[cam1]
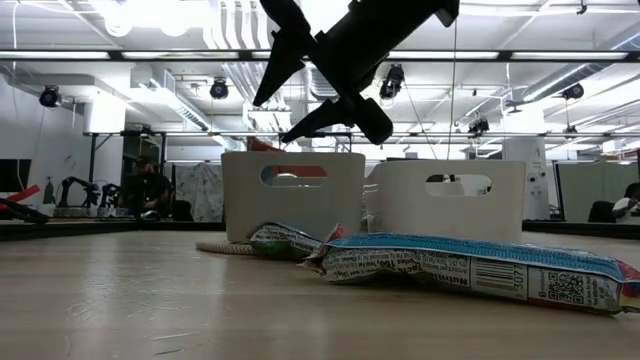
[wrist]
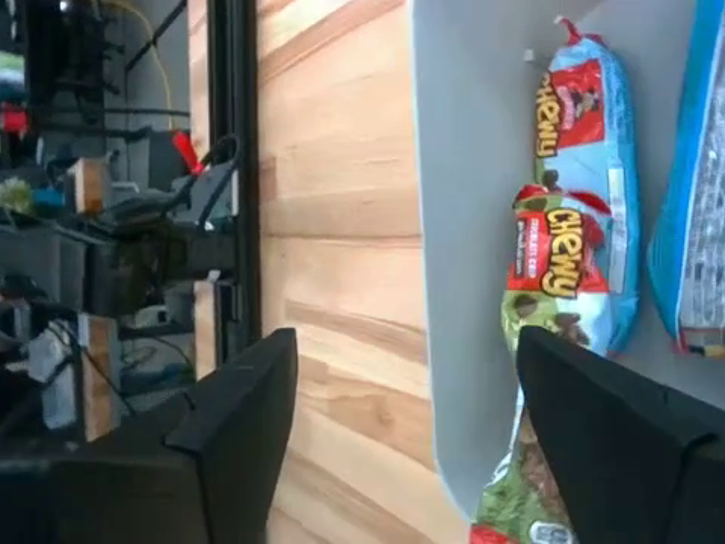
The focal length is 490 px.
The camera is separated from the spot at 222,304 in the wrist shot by 49.8 centimeters.
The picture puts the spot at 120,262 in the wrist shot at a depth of 38.3 centimeters.
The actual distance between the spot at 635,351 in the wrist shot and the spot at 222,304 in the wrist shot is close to 39.6 centimeters.
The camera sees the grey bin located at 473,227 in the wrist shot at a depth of 17.8 centimeters.
